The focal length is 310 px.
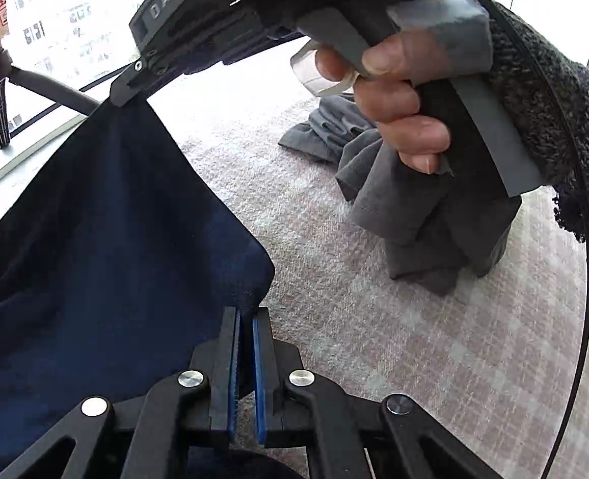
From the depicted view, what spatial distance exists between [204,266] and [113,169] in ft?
0.255

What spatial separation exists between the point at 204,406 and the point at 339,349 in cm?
10.6

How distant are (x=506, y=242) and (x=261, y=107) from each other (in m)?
0.262

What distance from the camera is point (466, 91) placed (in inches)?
3.41

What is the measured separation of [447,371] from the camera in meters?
0.156

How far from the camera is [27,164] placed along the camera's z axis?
0.779ft

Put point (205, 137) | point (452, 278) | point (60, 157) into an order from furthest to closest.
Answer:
point (205, 137), point (452, 278), point (60, 157)

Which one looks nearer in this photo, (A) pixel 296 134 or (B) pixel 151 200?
(B) pixel 151 200

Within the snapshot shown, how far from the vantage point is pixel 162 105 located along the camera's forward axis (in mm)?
304

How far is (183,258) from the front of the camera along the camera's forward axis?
155 millimetres

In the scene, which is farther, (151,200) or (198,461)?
(151,200)

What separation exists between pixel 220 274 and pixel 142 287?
0.140 ft

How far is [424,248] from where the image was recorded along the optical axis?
189mm

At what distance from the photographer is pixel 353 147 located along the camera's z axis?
8.55 inches

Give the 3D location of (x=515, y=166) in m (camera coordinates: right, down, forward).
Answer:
(0.082, -0.026, 0.093)

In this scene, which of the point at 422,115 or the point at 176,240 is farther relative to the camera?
the point at 176,240

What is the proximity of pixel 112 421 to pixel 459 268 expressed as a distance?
0.696 feet

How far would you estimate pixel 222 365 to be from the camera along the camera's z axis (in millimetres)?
83

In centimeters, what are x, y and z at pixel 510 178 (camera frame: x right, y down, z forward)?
(8.1, -2.1, 9.5)

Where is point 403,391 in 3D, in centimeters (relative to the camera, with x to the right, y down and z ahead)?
(6.1, 8.1, 14.9)

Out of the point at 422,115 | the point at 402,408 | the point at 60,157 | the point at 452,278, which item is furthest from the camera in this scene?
the point at 452,278

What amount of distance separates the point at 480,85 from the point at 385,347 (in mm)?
136

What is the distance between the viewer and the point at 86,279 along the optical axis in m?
0.149
